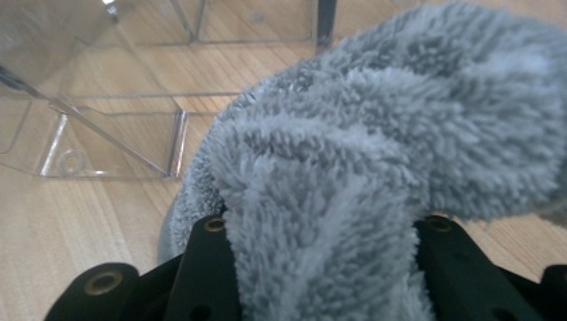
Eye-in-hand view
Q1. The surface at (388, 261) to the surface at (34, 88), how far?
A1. 24.5 cm.

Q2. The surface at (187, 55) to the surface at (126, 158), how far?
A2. 8.0 cm.

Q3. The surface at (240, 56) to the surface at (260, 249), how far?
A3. 15.8 cm.

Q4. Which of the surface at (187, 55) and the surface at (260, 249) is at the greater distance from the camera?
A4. The surface at (187, 55).

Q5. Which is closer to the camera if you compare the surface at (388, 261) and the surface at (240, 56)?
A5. The surface at (388, 261).

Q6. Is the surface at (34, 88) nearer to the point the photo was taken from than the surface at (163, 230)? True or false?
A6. False.

